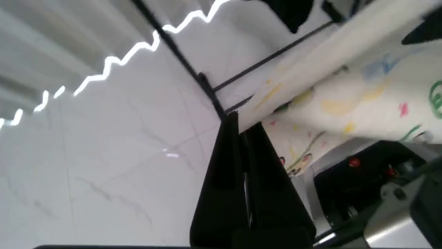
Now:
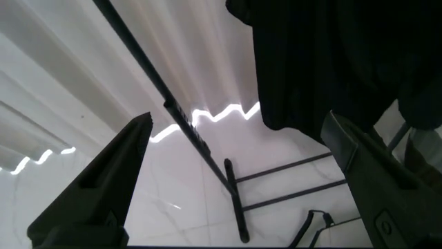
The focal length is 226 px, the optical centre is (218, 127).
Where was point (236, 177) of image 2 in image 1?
[213, 86]
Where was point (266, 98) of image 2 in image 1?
out of view
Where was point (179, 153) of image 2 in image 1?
[153, 80]
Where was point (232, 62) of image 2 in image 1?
out of view
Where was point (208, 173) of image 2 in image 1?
[186, 91]
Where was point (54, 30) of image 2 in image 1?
out of view
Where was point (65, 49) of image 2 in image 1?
out of view
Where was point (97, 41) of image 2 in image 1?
out of view
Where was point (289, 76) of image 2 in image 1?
out of view
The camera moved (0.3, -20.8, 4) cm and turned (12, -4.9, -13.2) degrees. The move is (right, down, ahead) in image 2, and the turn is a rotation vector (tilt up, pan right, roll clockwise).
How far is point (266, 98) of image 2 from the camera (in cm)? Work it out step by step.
In image 1: out of view, so can't triangulate
Depth: about 72.4 cm
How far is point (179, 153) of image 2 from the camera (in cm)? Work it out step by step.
In image 1: (153, 80)
Lens distortion: small
Without the rotation = (153, 80) rotated by (-12, 4.9, 13.2) degrees = (181, 117)
Parallax in y = 117 - 153 = -36 px
Pixels from centre = 117 - 127 = -10 px
Depth = (focal length * move down - pixels from centre * move ahead) / parallax = (226 * (-20.8) - (-10) * 4) / (-36) = (-4700.8 - (-40)) / (-36) = -4660.8 / (-36) = 129.5 cm
